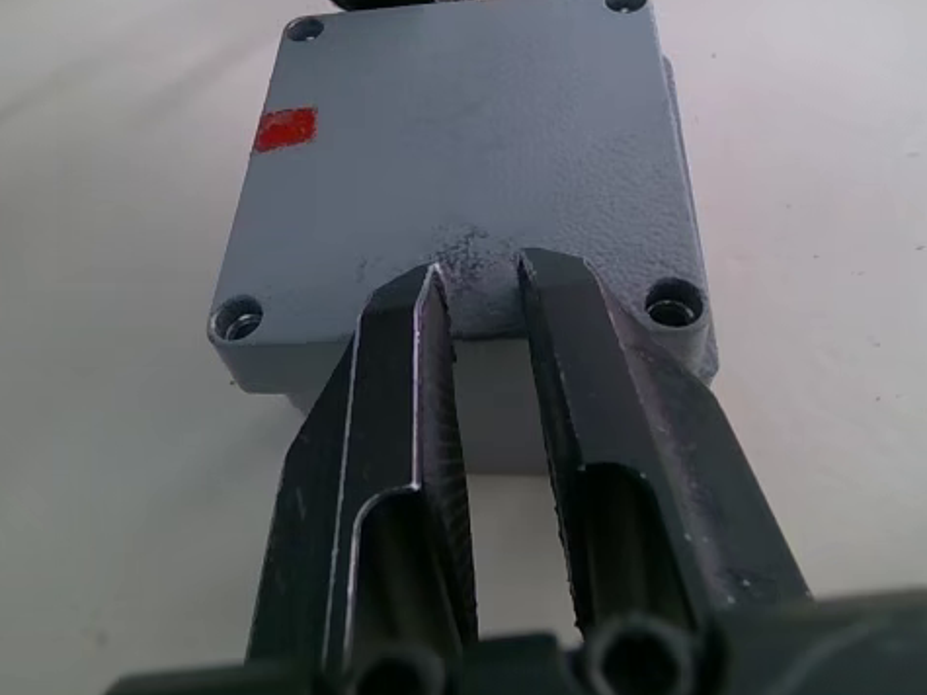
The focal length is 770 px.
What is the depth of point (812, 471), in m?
0.134
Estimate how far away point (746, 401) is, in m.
0.143
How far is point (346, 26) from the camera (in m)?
0.145
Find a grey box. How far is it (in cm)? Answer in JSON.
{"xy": [463, 133], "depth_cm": 12.3}
